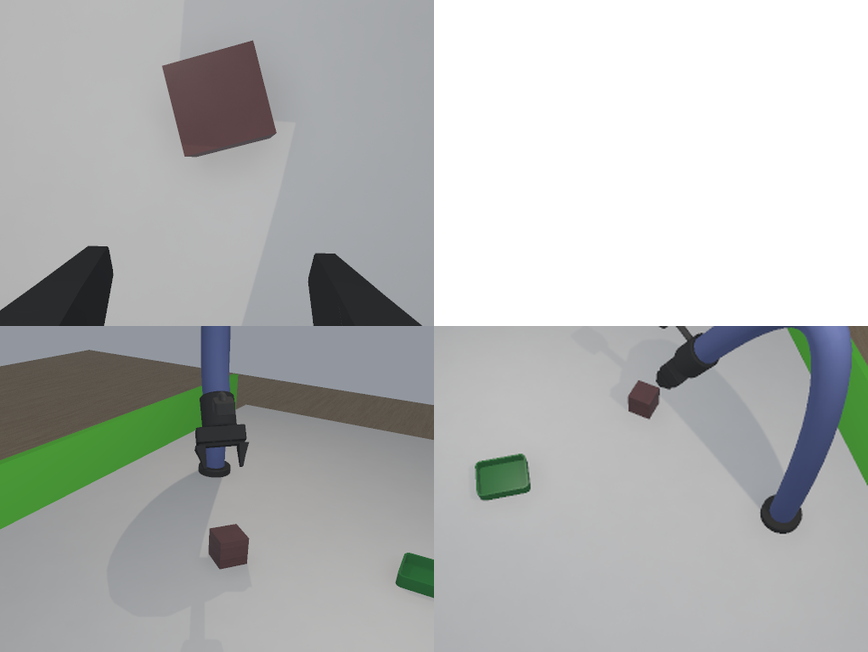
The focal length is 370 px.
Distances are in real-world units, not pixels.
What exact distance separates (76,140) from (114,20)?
101 millimetres

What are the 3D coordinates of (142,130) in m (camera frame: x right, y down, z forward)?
(-0.059, -0.025, 0.292)

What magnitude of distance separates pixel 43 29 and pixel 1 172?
12.2 cm

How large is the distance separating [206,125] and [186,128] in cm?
1.3

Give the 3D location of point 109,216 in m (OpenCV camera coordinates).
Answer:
(-0.086, 0.043, 0.295)

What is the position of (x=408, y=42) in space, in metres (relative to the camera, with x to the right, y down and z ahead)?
(0.142, -0.089, 0.277)

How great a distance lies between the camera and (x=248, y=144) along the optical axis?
28.6cm

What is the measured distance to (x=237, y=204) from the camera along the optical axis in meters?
0.287

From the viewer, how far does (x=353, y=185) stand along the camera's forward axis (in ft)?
0.921

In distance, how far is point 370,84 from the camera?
27.9 centimetres

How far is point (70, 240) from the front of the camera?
0.297 m

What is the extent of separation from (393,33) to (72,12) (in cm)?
24.9

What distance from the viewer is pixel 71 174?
29.7 centimetres

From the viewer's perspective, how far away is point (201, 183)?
0.948ft

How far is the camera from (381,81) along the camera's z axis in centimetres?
27.8

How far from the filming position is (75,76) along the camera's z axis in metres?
0.295

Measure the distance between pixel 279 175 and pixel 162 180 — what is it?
0.299 feet
